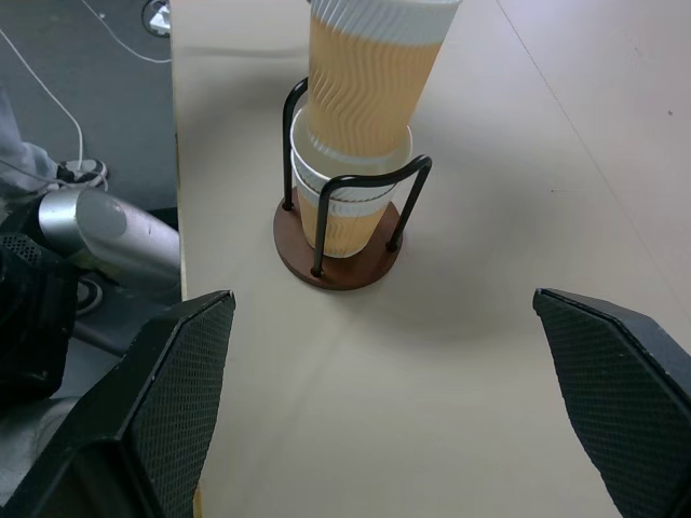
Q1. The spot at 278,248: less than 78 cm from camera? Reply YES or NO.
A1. YES

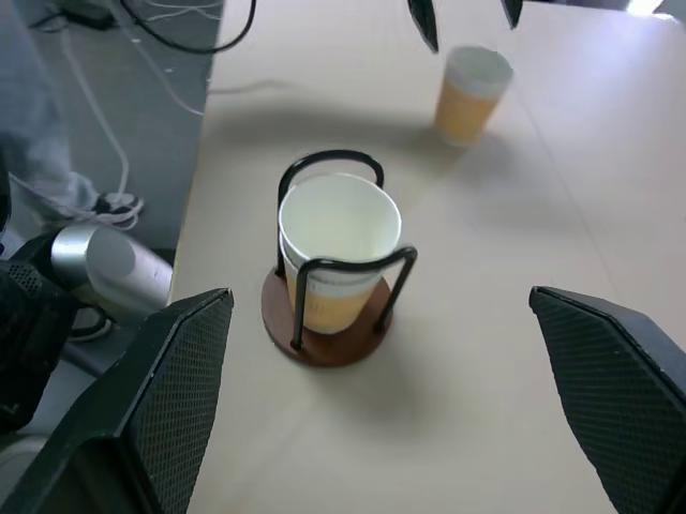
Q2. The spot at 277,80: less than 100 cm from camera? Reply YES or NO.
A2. YES

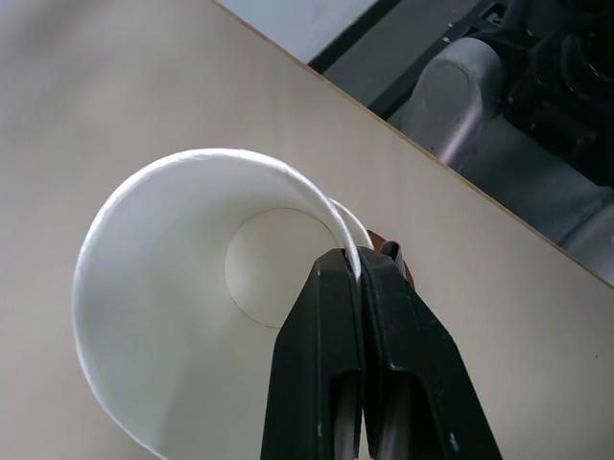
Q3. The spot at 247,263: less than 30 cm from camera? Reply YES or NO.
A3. YES

